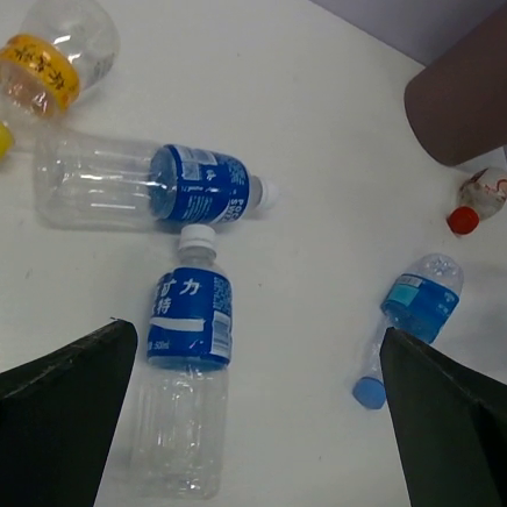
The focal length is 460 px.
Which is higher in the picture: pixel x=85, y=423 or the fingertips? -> the fingertips
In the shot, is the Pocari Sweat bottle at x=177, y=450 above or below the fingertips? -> below
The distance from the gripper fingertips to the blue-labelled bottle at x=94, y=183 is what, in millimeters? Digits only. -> 285
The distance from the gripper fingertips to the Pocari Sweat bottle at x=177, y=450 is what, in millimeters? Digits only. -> 253
